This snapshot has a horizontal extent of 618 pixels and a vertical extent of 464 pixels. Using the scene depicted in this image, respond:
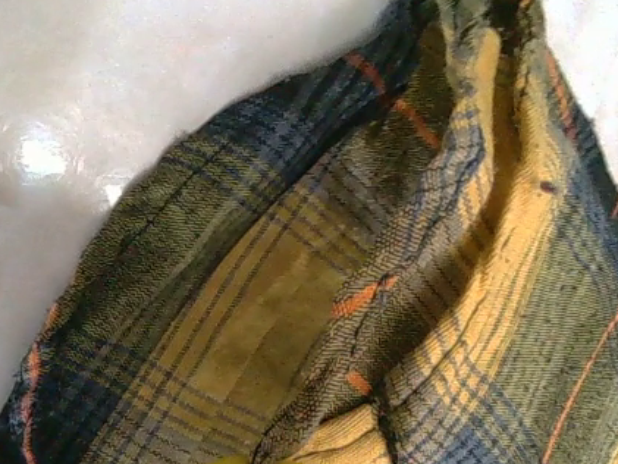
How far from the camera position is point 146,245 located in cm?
9.9

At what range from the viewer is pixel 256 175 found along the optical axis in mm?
104

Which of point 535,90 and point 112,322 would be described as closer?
point 112,322

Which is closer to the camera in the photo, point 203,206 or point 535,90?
point 203,206

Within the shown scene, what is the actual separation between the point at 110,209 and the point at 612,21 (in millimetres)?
131

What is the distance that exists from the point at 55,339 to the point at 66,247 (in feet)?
0.054

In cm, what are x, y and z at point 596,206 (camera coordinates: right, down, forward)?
(7.4, -0.6, 15.7)

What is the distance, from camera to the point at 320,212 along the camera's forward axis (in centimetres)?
10.8

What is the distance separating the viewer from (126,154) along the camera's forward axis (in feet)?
0.329

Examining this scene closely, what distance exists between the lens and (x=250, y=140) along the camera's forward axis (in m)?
0.104

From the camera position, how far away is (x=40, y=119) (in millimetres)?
92

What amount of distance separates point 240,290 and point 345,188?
2.7cm

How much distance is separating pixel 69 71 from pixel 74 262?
0.032m

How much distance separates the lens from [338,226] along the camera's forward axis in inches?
4.30

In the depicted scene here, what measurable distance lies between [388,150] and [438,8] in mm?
29

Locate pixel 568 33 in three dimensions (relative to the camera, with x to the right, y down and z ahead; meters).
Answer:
(0.061, -0.047, 0.147)

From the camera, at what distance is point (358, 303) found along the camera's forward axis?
108 mm

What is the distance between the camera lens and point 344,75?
111 mm

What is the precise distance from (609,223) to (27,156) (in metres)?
0.145

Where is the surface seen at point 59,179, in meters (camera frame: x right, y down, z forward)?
(-0.042, -0.009, 0.095)
